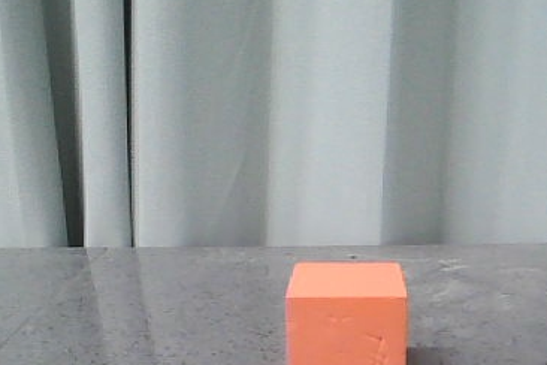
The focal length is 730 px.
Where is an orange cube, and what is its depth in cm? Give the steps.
Pixel: (345, 307)
Edge pixels: (287, 335), (407, 335)
Size in the image = 407 - 287 = 120 px
Real size: about 5.9 cm
Depth = focal length * real size / size in the image = 730 * 5.9 / 120 = 35.9 cm
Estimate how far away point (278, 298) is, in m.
0.542
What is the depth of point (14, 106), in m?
0.642
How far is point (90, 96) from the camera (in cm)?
64.2
